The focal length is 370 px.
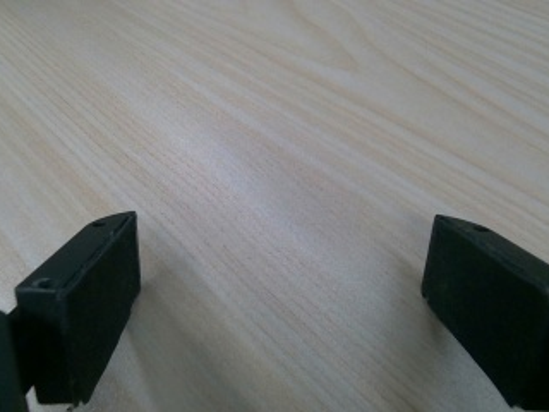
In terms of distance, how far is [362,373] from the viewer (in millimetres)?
95

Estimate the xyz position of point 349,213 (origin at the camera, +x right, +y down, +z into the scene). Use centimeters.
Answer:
(2.3, 0.2, 11.7)

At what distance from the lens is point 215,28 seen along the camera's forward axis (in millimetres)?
156

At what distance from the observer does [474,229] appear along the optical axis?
0.269ft

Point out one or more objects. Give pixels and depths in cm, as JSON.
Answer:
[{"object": "table", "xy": [251, 139], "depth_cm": 12.8}]

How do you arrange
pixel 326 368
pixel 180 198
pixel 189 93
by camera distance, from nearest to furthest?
pixel 326 368, pixel 180 198, pixel 189 93

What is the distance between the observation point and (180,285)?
102 millimetres

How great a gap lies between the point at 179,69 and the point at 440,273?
0.115 m

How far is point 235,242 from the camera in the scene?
11.0cm

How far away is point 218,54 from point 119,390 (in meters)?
0.123

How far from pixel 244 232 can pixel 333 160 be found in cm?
4.0

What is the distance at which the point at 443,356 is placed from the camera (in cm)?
9.9

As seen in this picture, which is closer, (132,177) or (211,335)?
(211,335)

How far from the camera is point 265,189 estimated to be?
0.119 metres

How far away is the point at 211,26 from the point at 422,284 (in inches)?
5.06

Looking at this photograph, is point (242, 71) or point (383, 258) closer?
point (383, 258)

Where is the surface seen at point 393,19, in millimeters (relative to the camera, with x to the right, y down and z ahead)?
(51, -80, 165)

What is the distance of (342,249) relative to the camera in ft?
0.365
